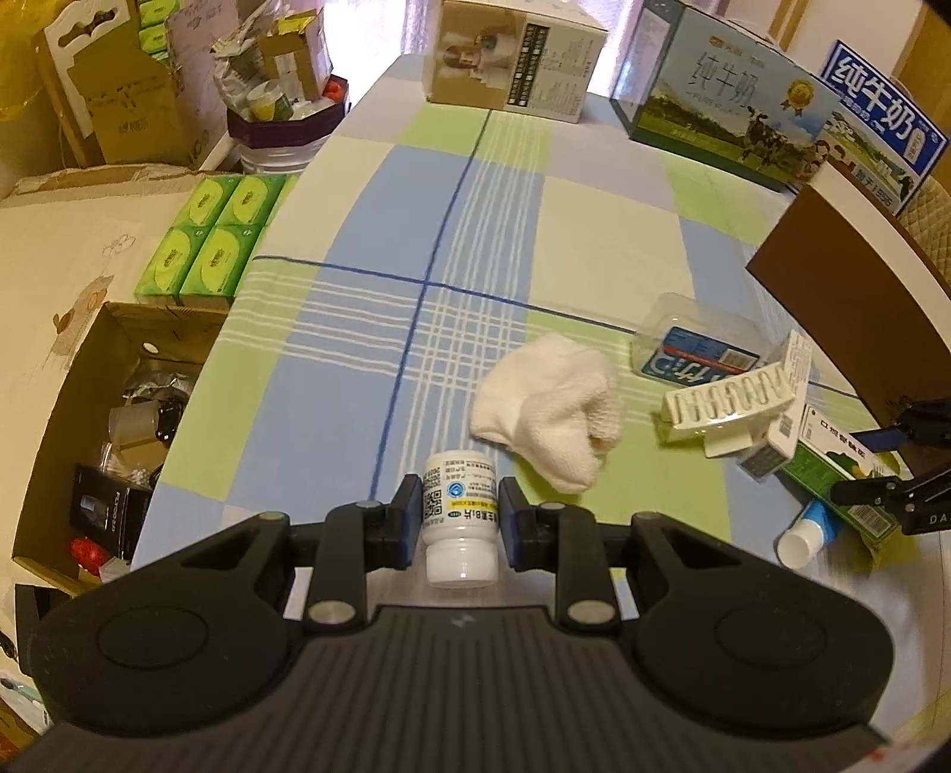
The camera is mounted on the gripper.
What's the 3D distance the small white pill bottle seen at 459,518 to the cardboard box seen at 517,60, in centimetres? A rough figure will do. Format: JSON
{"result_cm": 47}
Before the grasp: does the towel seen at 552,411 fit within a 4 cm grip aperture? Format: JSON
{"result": false}
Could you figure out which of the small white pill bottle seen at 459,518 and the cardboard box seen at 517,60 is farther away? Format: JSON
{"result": "cardboard box"}
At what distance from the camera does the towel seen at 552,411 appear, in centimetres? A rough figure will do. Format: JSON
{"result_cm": 20}
